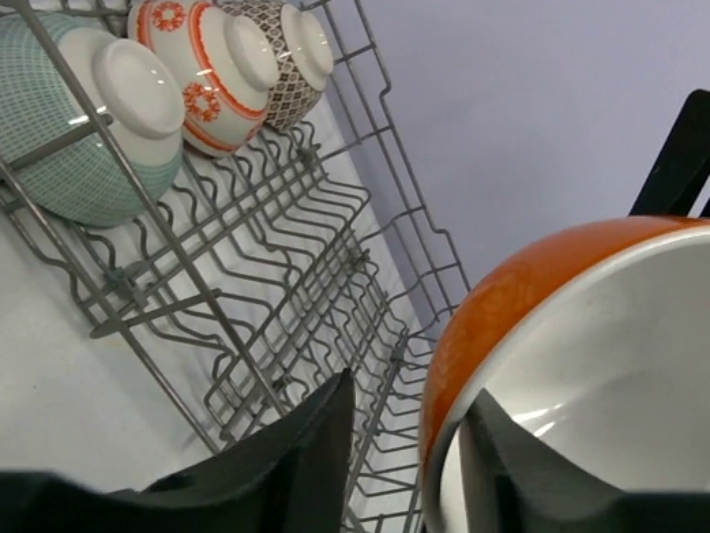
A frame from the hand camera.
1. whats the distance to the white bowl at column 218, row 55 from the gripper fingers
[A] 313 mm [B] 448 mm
A
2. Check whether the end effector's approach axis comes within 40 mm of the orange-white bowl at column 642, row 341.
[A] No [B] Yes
A
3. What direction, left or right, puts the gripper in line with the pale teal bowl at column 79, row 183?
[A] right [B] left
B
